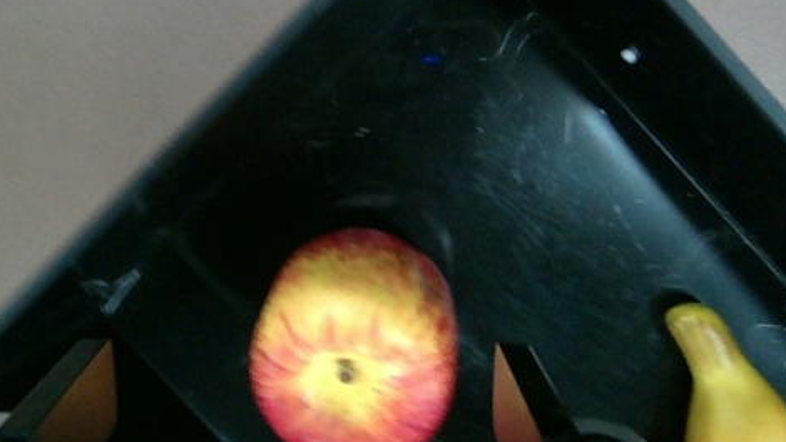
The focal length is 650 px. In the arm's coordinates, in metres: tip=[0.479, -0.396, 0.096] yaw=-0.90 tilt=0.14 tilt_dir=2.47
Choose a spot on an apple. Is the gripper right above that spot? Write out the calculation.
Apple: at (357, 332)
Where the gripper would land: (324, 329)
Gap right in the picture ~ 0.010 m
Gap up in the picture ~ 0.000 m
Picture right, in the arm's axes = (cos(yaw), sin(yaw)) = (cos(-0.90), sin(-0.90)) = (0.622, -0.783)
Picture up, in the arm's axes = (-sin(yaw), cos(yaw)) = (0.783, 0.622)
Move = gap right * picture right + gap up * picture up = 0.010 * (0.622, -0.783) + 0.000 * (0.783, 0.622) = (0.006, -0.008) m
Target = tip + move = (0.479, -0.396) + (0.006, -0.008) = (0.485, -0.404) m
Length of the move = sqrt(0.006**2 + (-0.008)**2) = 0.010 m
Lined up (within 0.02 m)? 0.010 < 0.02, so yes
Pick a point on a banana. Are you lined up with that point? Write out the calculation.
Banana: at (743, 421)
Where the gripper would land: (324, 329)
Gap right in the picture ~ 0.140 m
Gap up in the picture ~ -0.046 m
Picture right, in the arm's axes = (cos(yaw), sin(yaw)) = (cos(-0.90), sin(-0.90)) = (0.622, -0.783)
Picture up, in the arm's axes = (-sin(yaw), cos(yaw)) = (0.783, 0.622)
Move = gap right * picture right + gap up * picture up = 0.140 * (0.622, -0.783) + (-0.046) * (0.783, 0.622) = (0.051, -0.138) m
Target = tip + move = (0.479, -0.396) + (0.051, -0.138) = (0.530, -0.534) m
Length of the move = sqrt(0.051**2 + (-0.138)**2) = 0.147 m
Lined up (within 0.02 m)? 0.147 >= 0.02, so no
